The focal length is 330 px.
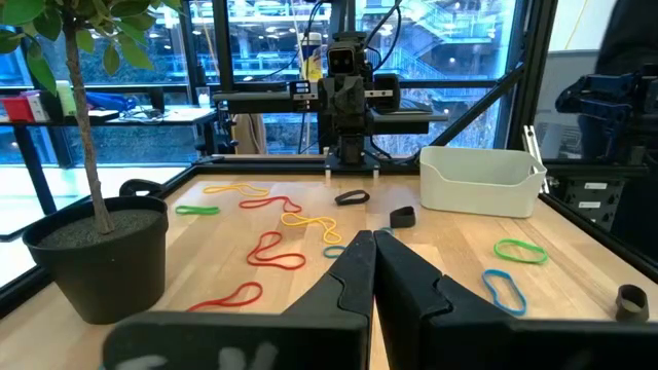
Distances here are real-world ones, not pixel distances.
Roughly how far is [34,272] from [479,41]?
331.6 cm

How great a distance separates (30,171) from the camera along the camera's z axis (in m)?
2.464

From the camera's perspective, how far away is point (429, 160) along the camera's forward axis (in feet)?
2.193

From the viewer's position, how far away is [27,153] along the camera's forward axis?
2416 mm

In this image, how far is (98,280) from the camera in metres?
0.301

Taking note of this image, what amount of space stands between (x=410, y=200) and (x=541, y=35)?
40.5cm

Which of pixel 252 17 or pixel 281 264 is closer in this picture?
pixel 281 264

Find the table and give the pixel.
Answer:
(409, 250)

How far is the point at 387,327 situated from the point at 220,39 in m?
1.130

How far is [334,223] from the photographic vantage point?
0.532 m

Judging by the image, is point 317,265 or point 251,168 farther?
point 251,168

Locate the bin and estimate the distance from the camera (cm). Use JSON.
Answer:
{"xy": [478, 155], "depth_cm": 64.5}

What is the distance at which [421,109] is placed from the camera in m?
1.170

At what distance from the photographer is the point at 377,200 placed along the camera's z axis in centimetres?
61.6

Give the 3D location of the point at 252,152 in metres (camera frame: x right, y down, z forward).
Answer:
(-0.650, -0.293, 2.718)

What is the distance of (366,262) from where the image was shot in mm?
81

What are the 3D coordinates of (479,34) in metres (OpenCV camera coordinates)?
(1.288, -1.346, 2.882)

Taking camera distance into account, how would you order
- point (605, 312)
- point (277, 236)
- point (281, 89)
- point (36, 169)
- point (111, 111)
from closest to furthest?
point (605, 312) → point (277, 236) → point (281, 89) → point (111, 111) → point (36, 169)

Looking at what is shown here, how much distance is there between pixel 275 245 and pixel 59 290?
0.254m
